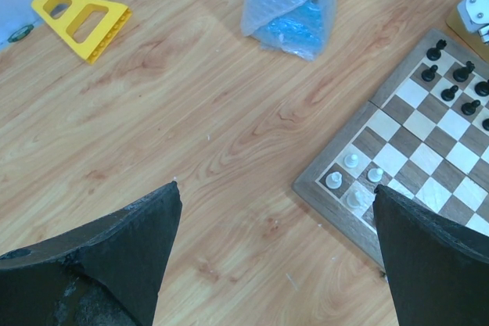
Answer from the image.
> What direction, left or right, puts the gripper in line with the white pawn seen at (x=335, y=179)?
Right.
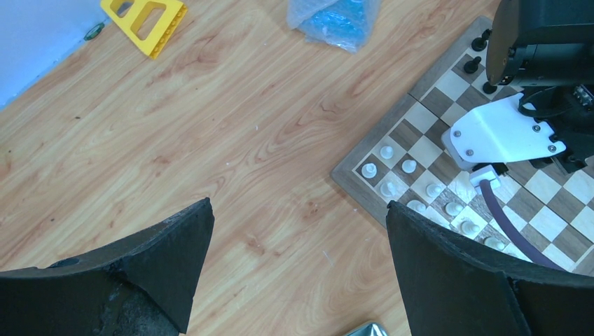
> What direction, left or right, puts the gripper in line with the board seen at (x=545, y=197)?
Right.
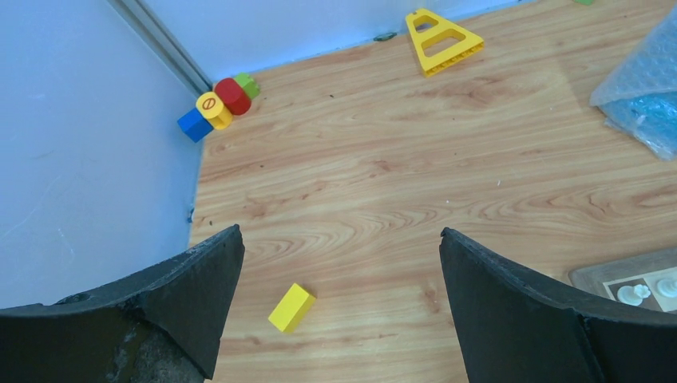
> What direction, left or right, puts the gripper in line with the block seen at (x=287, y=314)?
Left.
